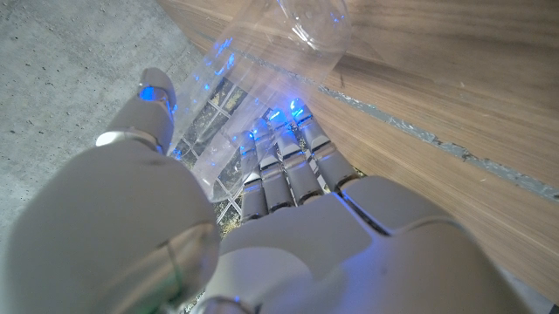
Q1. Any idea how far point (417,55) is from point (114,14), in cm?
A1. 85 cm

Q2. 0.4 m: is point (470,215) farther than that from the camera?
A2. no

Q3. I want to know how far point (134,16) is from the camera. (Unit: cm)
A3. 65 cm

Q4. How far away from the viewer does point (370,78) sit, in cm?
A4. 19 cm

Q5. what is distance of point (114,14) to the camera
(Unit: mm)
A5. 617 mm

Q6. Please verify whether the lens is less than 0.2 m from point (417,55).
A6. yes

